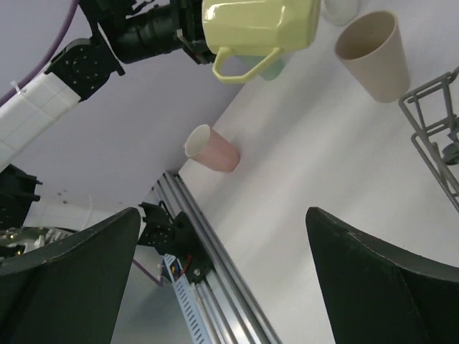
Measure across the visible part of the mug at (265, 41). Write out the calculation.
Physical size ~ 11.3 cm
Opposite edges: (206, 41), (313, 41)
Apparent size = 313 - 206 = 107 px
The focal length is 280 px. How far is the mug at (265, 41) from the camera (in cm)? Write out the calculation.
Depth = focal length * physical size / apparent size = 280 * 11.3 / 107 = 29.6 cm
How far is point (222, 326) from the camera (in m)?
0.507
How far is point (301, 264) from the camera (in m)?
0.454
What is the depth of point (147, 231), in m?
0.548
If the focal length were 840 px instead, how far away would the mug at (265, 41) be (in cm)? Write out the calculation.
Depth = focal length * physical size / apparent size = 840 * 11.3 / 107 = 88.7 cm
